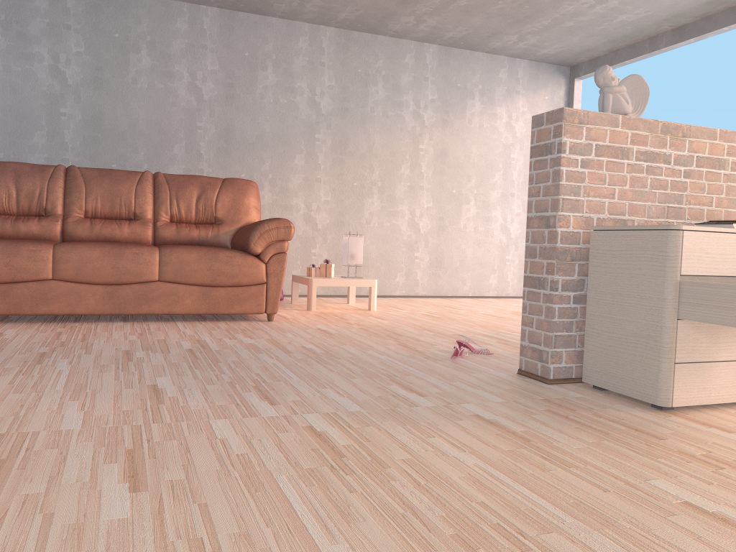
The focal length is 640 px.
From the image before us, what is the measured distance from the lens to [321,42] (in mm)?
5781

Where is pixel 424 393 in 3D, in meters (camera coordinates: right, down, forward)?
(0.20, 0.41, 2.22)

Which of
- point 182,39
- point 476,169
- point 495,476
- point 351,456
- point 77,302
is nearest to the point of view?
point 495,476

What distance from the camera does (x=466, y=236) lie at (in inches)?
254

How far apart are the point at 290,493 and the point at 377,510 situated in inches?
7.5

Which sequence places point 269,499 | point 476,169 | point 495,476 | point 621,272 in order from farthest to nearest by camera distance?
1. point 476,169
2. point 621,272
3. point 495,476
4. point 269,499

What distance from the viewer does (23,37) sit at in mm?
4923

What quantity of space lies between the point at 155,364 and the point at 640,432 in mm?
1775

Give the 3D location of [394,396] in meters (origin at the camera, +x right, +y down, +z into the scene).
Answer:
(0.09, 0.41, 2.16)

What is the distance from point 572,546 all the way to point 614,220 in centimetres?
169

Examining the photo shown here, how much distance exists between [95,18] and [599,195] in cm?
440

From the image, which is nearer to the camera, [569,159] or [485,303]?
[569,159]

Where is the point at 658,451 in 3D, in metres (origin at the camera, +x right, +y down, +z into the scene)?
(0.76, 0.46, 1.67)

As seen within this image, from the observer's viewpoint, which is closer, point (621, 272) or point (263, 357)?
point (621, 272)

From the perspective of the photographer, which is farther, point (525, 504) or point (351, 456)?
point (351, 456)

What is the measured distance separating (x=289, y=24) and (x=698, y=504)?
5.30m

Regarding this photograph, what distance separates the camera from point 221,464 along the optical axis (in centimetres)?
145

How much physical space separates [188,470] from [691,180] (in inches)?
90.6

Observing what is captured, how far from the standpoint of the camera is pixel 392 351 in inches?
121

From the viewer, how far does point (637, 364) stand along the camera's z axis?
2.18 metres

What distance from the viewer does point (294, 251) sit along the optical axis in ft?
19.1

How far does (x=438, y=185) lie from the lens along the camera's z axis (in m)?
6.30

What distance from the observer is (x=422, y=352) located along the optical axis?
10.1 feet
